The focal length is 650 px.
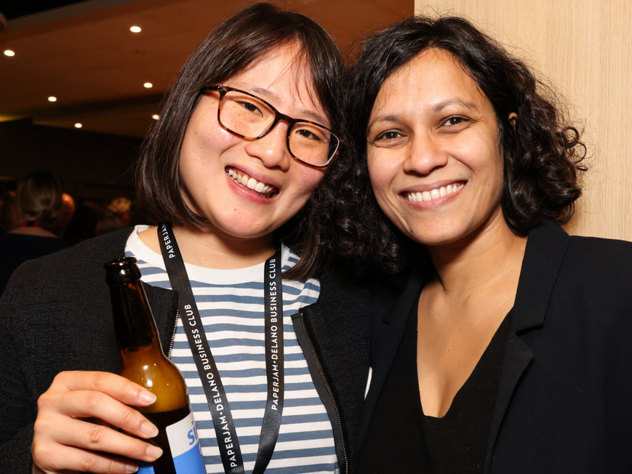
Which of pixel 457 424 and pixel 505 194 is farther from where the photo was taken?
pixel 505 194

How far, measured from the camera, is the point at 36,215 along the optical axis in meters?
4.01

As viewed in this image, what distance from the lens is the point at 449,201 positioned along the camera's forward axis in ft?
4.65

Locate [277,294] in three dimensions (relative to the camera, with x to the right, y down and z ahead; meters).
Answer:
(-0.09, 0.13, 1.48)

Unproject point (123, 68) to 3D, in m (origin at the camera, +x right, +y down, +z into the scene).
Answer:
(-2.74, -2.40, 9.60)

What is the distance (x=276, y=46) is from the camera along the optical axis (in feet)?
4.71

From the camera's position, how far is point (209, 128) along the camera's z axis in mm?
1400

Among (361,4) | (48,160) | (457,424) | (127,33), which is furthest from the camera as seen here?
(48,160)

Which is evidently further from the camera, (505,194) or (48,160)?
(48,160)

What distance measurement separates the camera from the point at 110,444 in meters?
0.96

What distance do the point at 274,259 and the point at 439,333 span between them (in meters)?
0.43

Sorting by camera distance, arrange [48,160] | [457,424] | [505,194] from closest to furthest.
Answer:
[457,424] < [505,194] < [48,160]

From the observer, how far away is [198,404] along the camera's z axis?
1.30m

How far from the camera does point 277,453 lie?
131 cm

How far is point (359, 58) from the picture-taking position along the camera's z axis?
160cm

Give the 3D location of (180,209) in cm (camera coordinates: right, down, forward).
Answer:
(-30, -6, 147)

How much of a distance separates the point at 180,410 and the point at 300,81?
0.74m

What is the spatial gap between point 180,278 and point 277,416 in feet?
1.17

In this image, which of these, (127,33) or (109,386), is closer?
(109,386)

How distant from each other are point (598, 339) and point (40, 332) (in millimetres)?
1050

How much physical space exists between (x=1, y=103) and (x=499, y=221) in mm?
12620

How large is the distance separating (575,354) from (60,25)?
7798mm

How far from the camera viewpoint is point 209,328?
1375 mm
